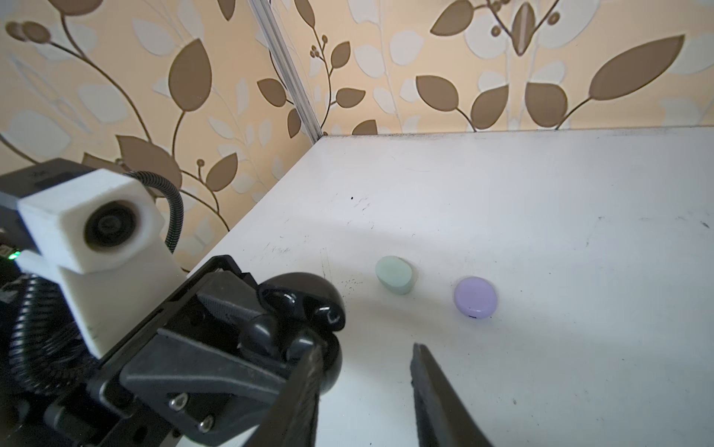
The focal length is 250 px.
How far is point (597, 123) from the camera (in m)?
0.492
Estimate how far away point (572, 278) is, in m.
0.307
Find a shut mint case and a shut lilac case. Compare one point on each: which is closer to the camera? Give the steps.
Shut mint case: at (394, 275), depth ≈ 35.5 cm
Shut lilac case: at (475, 298), depth ≈ 30.7 cm
Depths: 30.7 < 35.5
Answer: shut lilac case
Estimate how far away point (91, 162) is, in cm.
44.8
